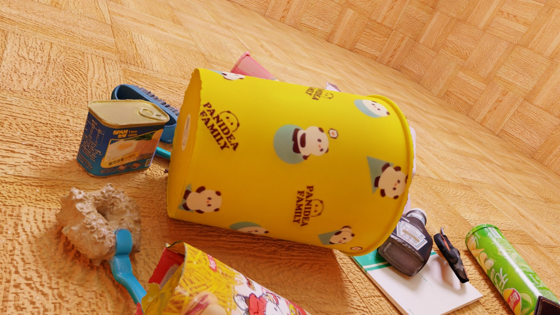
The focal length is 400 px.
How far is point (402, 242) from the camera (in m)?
0.66
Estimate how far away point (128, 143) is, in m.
0.50
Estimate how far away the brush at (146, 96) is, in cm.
64.2
